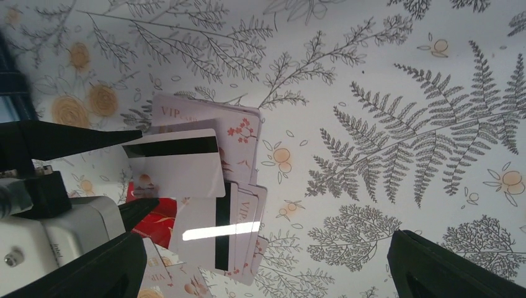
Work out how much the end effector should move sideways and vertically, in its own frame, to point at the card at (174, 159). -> left by 8.0 cm and down by 3.0 cm
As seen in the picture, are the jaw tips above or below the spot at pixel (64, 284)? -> above
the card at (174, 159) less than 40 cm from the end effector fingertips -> yep
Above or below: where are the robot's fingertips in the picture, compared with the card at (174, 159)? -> below
